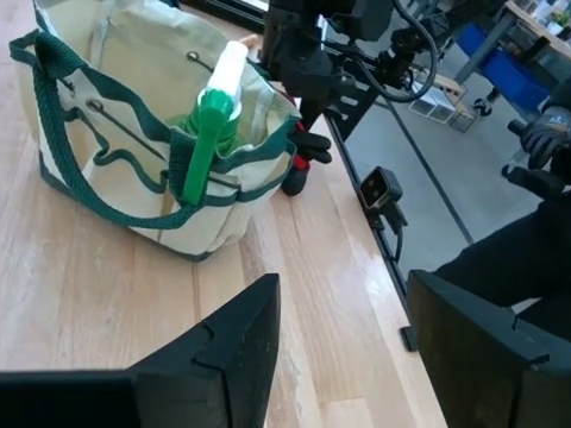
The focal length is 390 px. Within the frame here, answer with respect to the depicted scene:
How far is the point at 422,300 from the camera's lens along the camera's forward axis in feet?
0.30

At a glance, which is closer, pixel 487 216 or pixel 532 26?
pixel 487 216

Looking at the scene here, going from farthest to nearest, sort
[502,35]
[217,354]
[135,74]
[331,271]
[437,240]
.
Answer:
1. [502,35]
2. [437,240]
3. [331,271]
4. [135,74]
5. [217,354]

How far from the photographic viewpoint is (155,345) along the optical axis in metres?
0.28

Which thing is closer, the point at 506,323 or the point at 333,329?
the point at 506,323

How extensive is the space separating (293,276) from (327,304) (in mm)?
44

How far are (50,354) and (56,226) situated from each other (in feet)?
0.34

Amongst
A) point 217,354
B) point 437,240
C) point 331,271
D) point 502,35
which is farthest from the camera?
point 502,35

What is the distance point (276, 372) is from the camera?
0.31 m

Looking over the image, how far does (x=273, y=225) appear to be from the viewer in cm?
41.6

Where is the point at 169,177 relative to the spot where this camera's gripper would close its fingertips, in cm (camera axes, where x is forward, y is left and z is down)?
(12.0, 8.3, -4.1)

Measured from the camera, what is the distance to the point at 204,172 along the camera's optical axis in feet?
0.72

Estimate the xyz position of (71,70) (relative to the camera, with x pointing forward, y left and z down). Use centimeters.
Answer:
(22.8, 12.3, -8.3)

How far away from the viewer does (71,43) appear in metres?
0.30

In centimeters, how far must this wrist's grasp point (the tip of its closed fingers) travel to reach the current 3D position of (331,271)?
30.2

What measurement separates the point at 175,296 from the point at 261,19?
628mm

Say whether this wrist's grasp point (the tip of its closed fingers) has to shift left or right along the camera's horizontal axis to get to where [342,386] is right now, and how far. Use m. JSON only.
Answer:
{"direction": "right", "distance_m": 0.032}

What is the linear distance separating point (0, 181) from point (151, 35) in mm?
169

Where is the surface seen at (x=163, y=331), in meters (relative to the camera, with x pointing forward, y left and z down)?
(0.291, 0.091, 0.088)

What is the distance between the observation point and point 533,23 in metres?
3.23

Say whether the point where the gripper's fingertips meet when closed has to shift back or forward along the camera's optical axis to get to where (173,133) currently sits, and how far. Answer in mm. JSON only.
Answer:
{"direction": "forward", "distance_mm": 109}

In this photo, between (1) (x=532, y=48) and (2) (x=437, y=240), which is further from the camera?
(1) (x=532, y=48)

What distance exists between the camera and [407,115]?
3392 mm

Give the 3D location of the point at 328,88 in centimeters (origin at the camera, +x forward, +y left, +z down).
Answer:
(41.9, -4.8, -13.7)

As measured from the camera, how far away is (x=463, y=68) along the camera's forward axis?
3912mm

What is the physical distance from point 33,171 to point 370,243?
0.35 meters

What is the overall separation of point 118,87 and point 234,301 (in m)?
0.19
